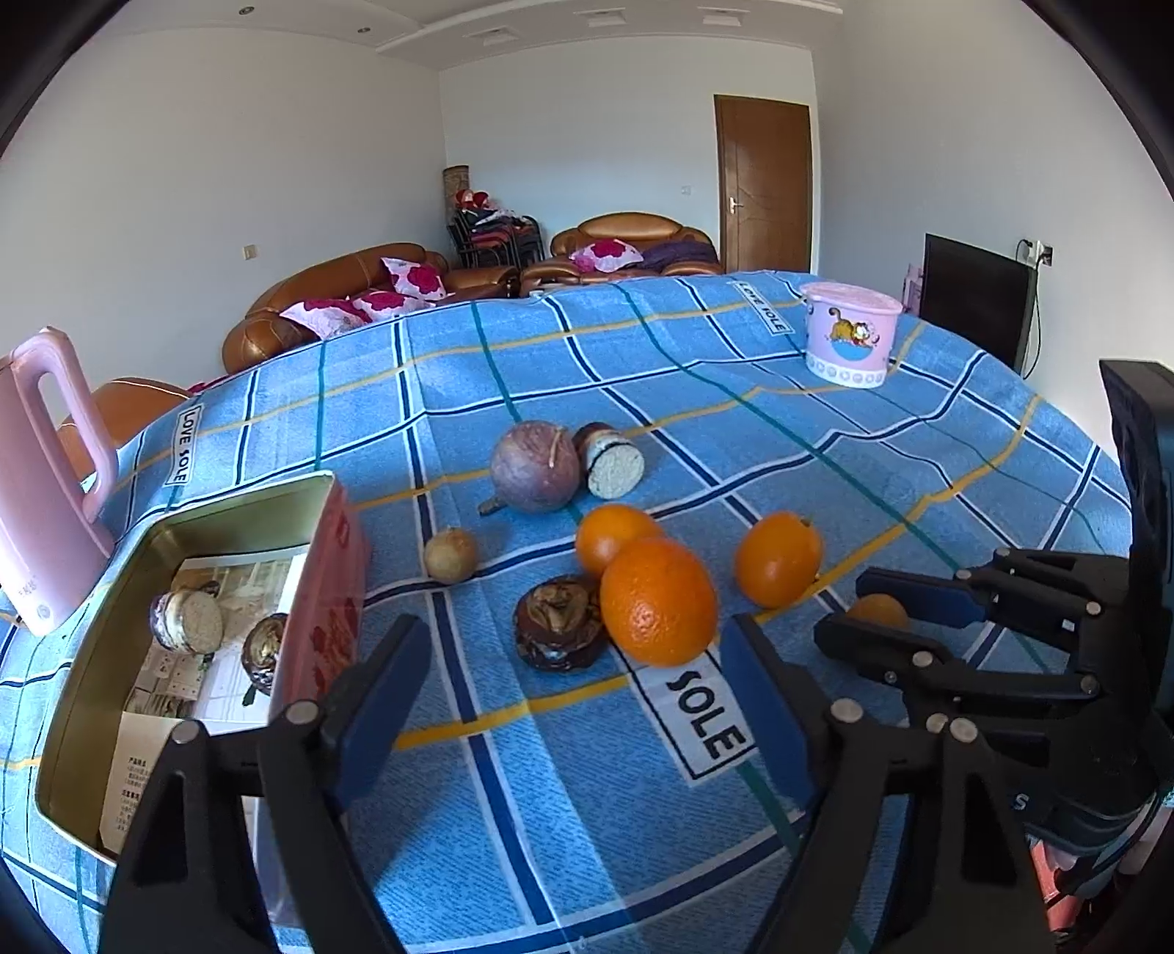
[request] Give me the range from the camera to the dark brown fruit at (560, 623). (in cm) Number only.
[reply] 15.4
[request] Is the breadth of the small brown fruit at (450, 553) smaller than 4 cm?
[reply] Yes.
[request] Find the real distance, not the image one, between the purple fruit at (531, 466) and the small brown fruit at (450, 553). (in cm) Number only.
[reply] 5.5
